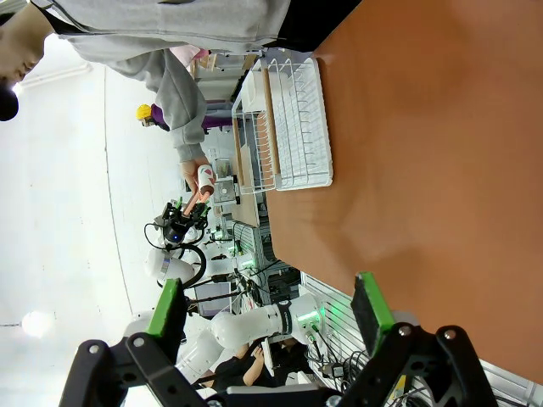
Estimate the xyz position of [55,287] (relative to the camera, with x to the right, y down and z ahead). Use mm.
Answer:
(-2470, 895, 2813)

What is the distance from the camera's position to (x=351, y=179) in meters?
0.667

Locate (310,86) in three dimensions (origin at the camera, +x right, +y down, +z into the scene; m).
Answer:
(0.104, -0.336, 0.793)

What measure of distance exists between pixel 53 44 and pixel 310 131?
11.486 feet

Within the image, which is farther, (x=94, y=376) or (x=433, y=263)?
(x=433, y=263)

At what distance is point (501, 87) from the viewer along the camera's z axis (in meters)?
0.270

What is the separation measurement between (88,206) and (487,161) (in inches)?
137.61

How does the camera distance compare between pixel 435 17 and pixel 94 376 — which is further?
pixel 435 17

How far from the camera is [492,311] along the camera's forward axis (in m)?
0.320

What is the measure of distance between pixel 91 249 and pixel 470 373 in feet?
11.681

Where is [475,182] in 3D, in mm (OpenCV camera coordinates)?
(268, -35, 342)

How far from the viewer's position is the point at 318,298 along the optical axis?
42.69 inches

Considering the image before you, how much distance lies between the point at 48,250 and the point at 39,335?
3.586 feet

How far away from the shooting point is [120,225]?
3058 mm

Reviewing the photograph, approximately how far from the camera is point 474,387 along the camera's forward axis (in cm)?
6.7

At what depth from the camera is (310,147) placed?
0.854m

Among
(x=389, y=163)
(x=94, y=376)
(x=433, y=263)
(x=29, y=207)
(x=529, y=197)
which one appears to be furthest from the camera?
(x=29, y=207)

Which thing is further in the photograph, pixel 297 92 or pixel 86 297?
pixel 86 297

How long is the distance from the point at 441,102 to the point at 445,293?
0.289 meters

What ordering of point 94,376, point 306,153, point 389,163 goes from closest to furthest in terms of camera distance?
point 94,376 → point 389,163 → point 306,153

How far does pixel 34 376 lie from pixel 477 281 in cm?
451.1

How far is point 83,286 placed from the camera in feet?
9.556

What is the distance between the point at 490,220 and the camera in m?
0.322
